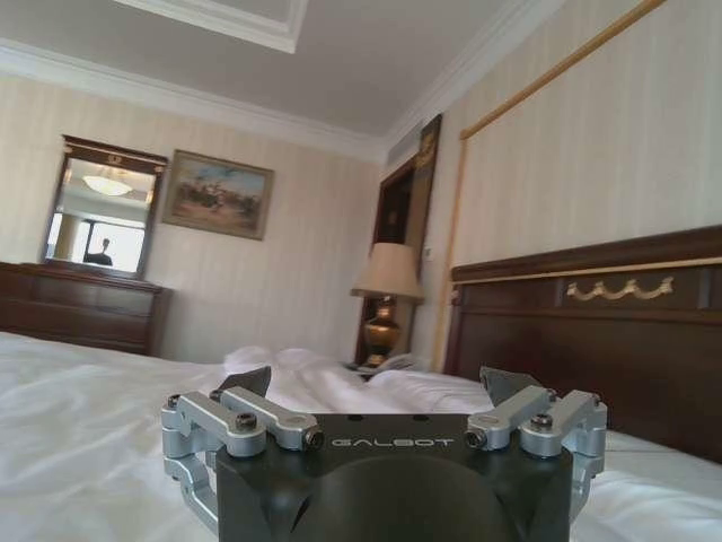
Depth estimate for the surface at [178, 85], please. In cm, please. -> about 348.5cm
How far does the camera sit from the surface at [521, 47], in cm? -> about 205.0cm
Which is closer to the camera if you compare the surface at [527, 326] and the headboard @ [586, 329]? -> the headboard @ [586, 329]
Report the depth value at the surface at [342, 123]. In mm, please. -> about 3759mm
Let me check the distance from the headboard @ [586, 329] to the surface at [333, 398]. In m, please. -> about 0.873m
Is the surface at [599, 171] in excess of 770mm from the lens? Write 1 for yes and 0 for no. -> 1
